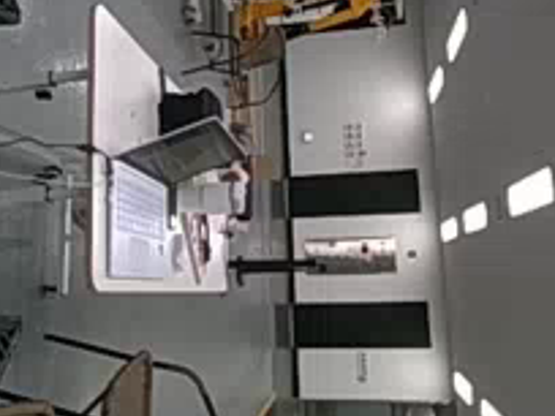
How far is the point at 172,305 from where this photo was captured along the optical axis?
12.474 ft

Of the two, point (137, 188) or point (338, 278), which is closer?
point (137, 188)

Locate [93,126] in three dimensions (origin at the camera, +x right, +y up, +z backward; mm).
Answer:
(-361, 161, -1126)

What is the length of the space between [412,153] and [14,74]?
20.623ft

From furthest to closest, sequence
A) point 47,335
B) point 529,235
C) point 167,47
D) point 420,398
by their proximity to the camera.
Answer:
point 420,398, point 529,235, point 167,47, point 47,335

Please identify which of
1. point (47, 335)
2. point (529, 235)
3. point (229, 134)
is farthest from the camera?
point (529, 235)

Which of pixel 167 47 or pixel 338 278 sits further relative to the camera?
pixel 338 278

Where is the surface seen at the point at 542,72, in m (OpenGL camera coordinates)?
(1.960, 1.020, -4.495)

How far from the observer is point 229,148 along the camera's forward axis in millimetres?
1368

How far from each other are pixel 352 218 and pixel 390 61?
212.8cm

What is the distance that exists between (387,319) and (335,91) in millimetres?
3046

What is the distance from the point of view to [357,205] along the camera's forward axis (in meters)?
7.843

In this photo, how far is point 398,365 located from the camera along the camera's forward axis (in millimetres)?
7862

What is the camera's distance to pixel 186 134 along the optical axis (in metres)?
1.184

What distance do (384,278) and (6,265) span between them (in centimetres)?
633.4

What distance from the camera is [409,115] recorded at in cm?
775.5

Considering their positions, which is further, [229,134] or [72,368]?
[72,368]

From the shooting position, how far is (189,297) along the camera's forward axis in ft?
13.731

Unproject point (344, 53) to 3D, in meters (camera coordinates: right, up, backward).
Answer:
(0.871, 2.068, -7.819)

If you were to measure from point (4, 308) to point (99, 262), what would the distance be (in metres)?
1.071

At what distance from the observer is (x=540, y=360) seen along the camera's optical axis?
4.861m

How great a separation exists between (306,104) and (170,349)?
4.853m

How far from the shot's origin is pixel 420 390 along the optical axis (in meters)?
7.830
